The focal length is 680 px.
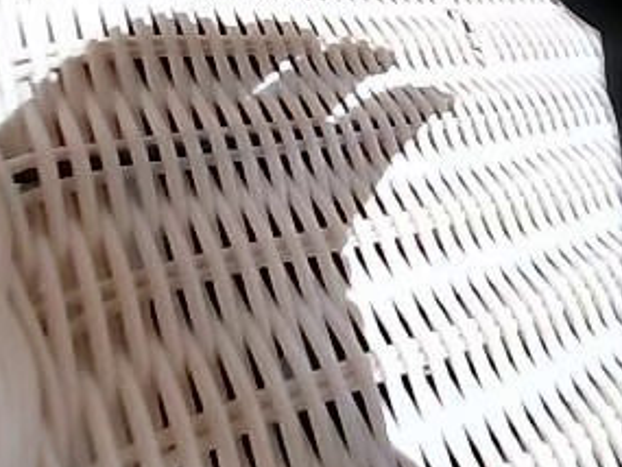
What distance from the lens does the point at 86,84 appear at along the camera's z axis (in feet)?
0.449

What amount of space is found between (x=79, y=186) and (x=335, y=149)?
0.188 feet

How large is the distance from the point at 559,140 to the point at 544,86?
0.067 ft

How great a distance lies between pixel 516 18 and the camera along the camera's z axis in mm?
216

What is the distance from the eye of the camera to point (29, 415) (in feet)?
0.323

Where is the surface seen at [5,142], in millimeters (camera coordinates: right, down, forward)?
(-54, -16, 122)

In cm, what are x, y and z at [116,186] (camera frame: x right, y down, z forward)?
(-3.6, -0.9, 12.7)

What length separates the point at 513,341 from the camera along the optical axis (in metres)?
0.149

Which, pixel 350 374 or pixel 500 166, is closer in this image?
pixel 350 374

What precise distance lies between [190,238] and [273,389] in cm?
3.2

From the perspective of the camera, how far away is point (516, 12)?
8.57 inches

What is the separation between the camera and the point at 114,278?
0.392ft

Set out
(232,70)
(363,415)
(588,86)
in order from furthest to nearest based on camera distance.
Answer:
(588,86) > (232,70) > (363,415)

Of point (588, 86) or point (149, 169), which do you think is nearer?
point (149, 169)

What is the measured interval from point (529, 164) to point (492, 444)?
0.260 feet

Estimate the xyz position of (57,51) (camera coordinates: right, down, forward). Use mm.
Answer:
(-51, -37, 137)

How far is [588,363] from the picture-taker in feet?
0.506

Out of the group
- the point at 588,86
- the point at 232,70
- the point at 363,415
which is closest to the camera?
the point at 363,415

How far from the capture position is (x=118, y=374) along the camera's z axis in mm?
113

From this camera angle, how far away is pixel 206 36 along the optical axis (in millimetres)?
156

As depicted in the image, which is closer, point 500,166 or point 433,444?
point 433,444

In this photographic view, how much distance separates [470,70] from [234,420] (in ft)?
0.408

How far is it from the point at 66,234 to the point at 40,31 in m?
0.046
